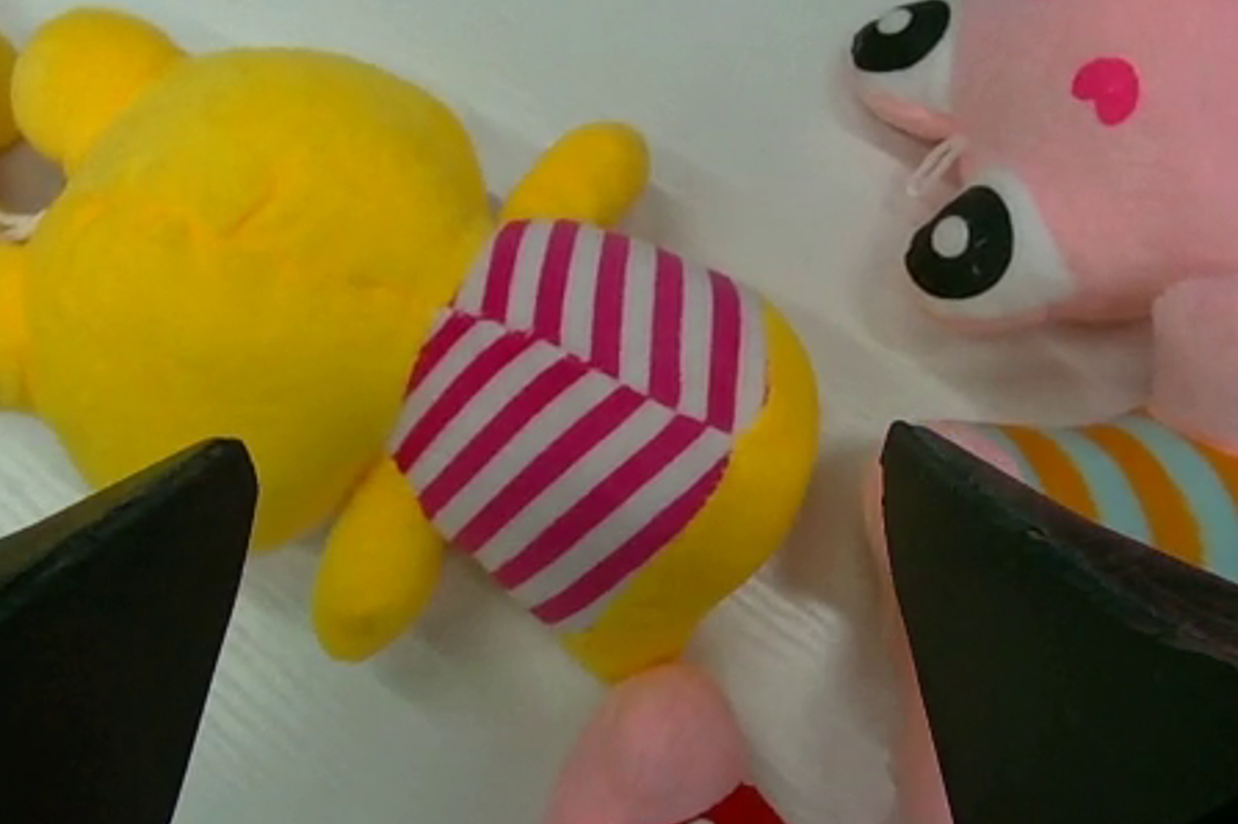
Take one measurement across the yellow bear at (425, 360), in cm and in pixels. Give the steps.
Real span: about 19.5 cm
Edge pixels: (23, 130), (767, 555)
Span in pixels = sqrt((767 - 23)^2 + (555 - 130)^2) = 857 px
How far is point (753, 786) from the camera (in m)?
0.243
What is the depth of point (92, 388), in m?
0.221
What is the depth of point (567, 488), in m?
0.215
